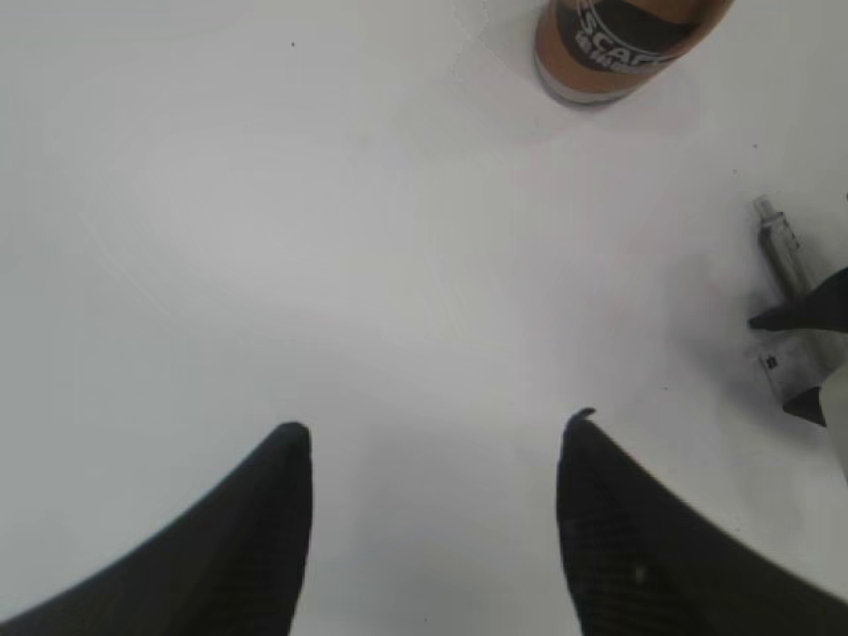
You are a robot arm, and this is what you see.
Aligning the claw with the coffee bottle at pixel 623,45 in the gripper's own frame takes 73 millimeters right and 72 millimeters up.
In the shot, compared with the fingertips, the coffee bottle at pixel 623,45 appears higher.
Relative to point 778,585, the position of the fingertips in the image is higher.
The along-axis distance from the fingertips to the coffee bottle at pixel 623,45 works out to 169 millimeters.
